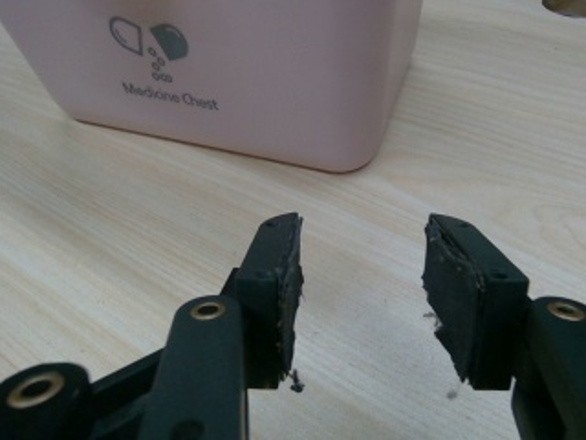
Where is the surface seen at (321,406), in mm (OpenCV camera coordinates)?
(10, 66, 140)

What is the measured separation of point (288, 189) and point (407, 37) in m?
0.111

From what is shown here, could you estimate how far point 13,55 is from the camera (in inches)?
12.85

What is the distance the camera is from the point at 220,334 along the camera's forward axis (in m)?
0.065

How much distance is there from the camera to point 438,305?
9.1 cm

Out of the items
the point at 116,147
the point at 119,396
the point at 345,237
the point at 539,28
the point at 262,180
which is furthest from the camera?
the point at 539,28

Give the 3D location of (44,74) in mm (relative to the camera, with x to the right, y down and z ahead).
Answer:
(-139, -82, 236)

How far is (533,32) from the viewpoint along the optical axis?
29.9cm

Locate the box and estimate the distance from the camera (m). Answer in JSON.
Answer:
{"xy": [171, 90], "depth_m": 0.206}

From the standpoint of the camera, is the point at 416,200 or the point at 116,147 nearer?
the point at 416,200

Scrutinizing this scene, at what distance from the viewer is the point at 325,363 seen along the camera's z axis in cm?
15.0

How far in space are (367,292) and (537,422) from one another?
10.5 cm

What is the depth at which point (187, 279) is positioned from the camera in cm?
17.9

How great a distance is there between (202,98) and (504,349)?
6.95 inches

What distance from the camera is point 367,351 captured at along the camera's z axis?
151mm

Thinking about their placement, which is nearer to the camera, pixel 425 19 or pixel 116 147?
pixel 116 147

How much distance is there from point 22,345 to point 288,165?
142mm

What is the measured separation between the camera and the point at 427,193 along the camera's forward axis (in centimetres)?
19.9
